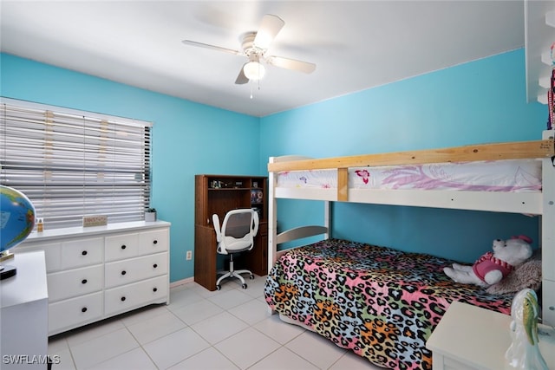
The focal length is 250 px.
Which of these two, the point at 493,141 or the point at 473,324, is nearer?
the point at 473,324

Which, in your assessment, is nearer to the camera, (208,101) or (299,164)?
(299,164)

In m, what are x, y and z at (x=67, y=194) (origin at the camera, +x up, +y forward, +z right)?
(-0.09, 2.43, -2.05)

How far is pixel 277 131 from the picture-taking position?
12.5ft

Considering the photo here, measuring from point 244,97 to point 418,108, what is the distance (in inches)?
77.0

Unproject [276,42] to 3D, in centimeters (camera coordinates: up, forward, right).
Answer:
(109, 190, -1)

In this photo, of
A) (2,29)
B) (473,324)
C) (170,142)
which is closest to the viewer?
(473,324)

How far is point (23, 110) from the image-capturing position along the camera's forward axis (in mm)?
2215

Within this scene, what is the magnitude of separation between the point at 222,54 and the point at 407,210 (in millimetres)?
2289

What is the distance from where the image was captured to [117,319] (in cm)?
233

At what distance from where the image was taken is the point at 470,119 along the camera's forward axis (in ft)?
7.16

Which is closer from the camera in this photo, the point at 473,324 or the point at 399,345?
the point at 473,324

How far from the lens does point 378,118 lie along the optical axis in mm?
2748

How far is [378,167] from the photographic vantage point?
5.81ft

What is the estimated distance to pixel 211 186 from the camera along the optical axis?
333cm

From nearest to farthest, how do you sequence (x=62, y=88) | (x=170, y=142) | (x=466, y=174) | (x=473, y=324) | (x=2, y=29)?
(x=473, y=324) < (x=466, y=174) < (x=2, y=29) < (x=62, y=88) < (x=170, y=142)

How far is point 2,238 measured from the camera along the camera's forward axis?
0.94 metres

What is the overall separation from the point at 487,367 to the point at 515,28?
2.12 meters

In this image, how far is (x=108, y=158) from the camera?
2.68 metres

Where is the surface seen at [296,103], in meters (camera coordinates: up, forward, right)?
(1.11, 3.38, 0.25)

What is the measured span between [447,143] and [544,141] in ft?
4.11

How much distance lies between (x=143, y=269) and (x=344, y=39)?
274 centimetres

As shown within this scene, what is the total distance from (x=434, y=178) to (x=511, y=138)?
1.09m
